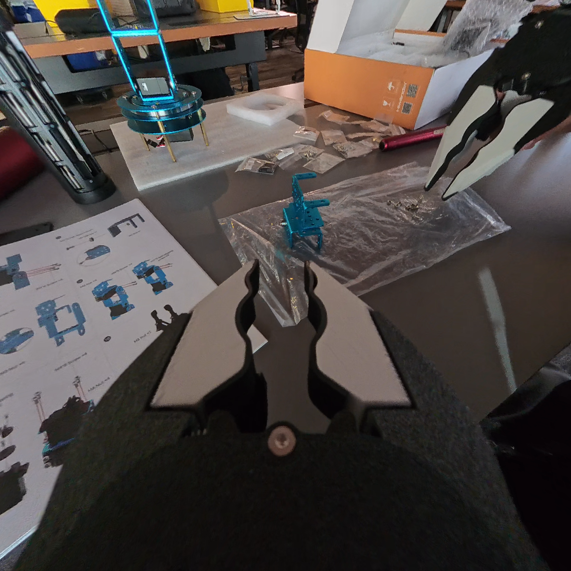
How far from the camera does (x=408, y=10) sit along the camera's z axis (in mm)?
589

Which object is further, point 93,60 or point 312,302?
point 93,60

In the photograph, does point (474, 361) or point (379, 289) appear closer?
point (474, 361)

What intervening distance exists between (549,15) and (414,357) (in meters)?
0.346

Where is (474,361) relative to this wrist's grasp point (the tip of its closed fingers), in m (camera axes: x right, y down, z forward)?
(0.148, 0.074, 0.035)

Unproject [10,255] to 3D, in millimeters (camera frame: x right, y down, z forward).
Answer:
(-303, -33, 264)

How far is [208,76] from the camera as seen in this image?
5.125 feet

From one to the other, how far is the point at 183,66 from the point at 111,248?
114.8cm

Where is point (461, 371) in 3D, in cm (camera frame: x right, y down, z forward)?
(13.5, 6.6, 18.4)

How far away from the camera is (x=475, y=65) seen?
447 millimetres

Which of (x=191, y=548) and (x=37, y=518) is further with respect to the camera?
(x=37, y=518)

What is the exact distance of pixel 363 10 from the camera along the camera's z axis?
521 mm

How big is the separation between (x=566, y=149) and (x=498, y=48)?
0.292 m

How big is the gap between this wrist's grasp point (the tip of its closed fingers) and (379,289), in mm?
122

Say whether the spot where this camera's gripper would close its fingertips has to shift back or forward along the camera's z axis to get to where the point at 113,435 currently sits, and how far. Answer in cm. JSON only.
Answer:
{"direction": "back", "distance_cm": 9.7}

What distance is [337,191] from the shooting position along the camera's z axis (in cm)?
33.3

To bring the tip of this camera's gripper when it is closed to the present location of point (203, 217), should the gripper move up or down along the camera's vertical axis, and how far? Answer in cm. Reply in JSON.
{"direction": "up", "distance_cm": 7.2}

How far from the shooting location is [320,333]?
0.314 ft

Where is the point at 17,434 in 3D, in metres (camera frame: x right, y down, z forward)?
(-0.181, 0.100, 0.161)

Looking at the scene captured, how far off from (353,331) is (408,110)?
51.1 cm

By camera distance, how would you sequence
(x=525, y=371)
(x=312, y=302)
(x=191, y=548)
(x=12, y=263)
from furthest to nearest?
(x=12, y=263) → (x=525, y=371) → (x=312, y=302) → (x=191, y=548)

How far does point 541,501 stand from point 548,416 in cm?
7.2

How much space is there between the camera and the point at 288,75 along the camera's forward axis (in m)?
3.350

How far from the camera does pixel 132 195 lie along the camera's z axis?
34.1 centimetres

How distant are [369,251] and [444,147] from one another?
137 millimetres

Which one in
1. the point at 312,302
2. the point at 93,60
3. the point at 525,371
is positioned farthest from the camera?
the point at 93,60

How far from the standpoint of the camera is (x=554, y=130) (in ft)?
0.783
